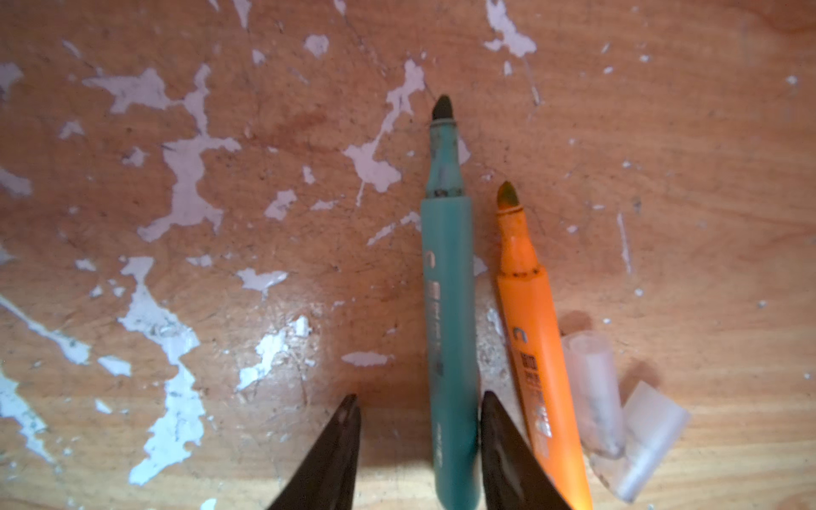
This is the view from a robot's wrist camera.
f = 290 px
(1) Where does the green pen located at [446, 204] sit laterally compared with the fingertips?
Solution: The lateral move that lines the hand up with the green pen located at [446, 204] is 1.0 centimeters right.
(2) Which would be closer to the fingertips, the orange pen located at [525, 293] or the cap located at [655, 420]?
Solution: For the orange pen located at [525, 293] versus the cap located at [655, 420], the item nearer the tool tip is the orange pen.
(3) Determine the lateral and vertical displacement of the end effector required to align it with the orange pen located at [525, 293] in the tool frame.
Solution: To line the gripper up with the orange pen located at [525, 293] in its own frame, it should move 3.3 centimeters right and 3.8 centimeters up.
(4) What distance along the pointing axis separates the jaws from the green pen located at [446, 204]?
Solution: The remaining forward travel before the fingers are even with the green pen located at [446, 204] is 1.4 centimeters.
